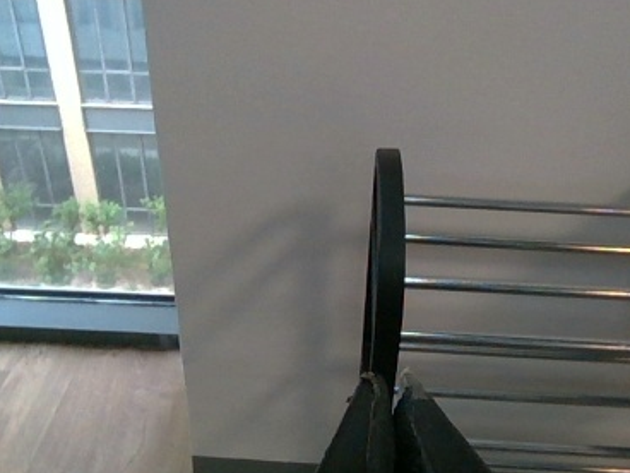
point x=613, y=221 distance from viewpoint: 56.8 centimetres
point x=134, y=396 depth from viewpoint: 105.5 centimetres
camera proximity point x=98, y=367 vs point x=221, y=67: Point x=221, y=67
